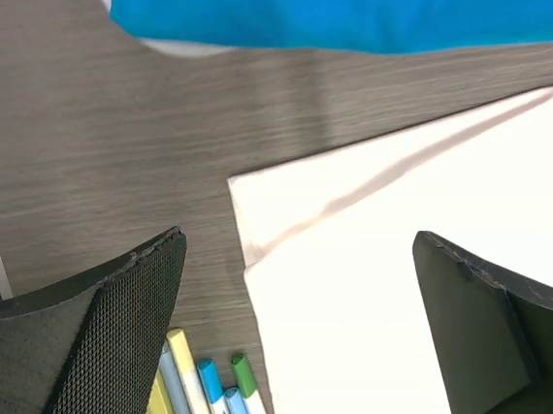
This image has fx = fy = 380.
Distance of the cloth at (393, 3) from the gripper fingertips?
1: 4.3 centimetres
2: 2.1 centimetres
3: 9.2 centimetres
3

